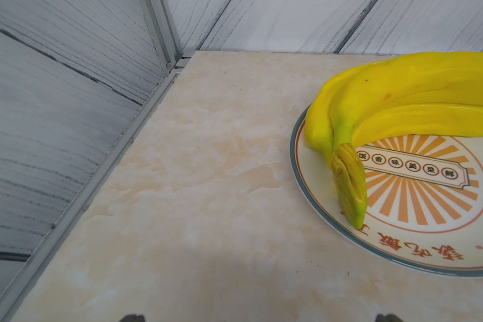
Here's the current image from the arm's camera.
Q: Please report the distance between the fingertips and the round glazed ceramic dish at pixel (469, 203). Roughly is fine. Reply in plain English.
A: It's 20 centimeters.
